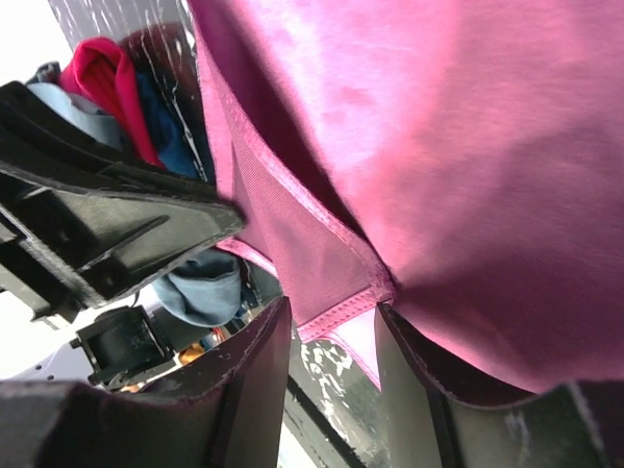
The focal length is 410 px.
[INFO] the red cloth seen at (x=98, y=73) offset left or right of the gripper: 14.8 centimetres to the left
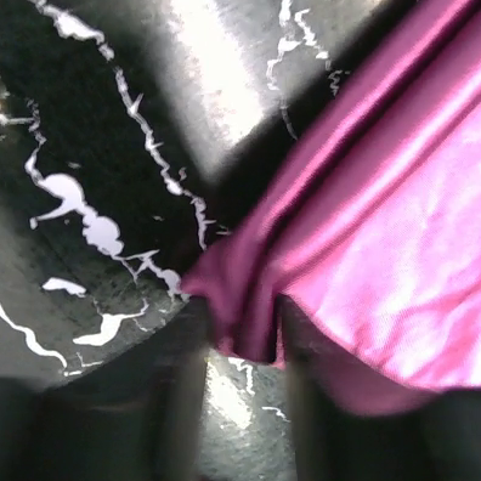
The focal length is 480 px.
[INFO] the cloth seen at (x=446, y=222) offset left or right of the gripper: 7.0 centimetres to the right
